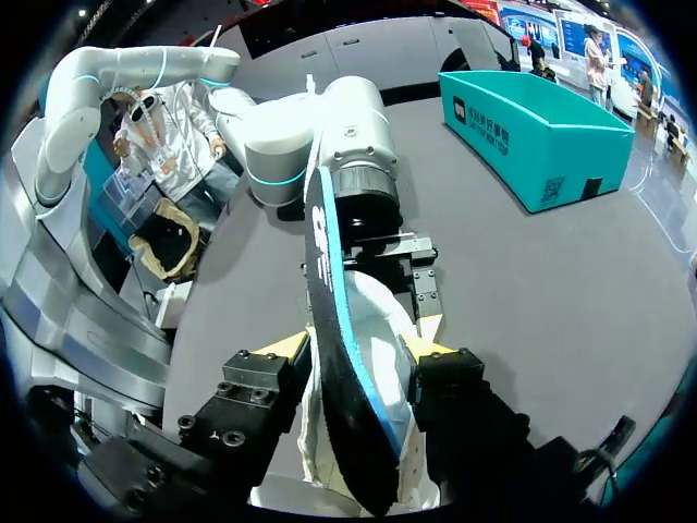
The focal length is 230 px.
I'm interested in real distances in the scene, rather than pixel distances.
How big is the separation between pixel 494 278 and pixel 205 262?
0.515 metres

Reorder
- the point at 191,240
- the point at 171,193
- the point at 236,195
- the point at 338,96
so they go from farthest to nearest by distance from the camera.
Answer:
the point at 191,240 → the point at 171,193 → the point at 236,195 → the point at 338,96

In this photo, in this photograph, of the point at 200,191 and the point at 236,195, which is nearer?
the point at 236,195

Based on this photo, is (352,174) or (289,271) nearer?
(352,174)

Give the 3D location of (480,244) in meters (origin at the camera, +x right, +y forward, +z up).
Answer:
(0.161, 0.262, 0.008)

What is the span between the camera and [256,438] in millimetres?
45

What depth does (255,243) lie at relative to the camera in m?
0.401

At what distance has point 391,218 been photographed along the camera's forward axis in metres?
0.187

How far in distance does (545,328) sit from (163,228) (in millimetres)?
2216

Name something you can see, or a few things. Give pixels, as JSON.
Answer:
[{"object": "shoe", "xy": [387, 321]}, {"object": "insole", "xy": [326, 274]}]

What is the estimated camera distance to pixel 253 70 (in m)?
1.638

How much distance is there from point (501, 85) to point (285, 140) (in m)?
0.577

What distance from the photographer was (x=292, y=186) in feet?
1.125

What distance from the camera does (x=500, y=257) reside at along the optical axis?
241 millimetres

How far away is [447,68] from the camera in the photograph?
1.681 metres

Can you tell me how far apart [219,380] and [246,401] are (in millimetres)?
261

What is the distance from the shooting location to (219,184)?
1.040m

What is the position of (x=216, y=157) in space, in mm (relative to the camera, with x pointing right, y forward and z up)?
(-691, 948, 470)
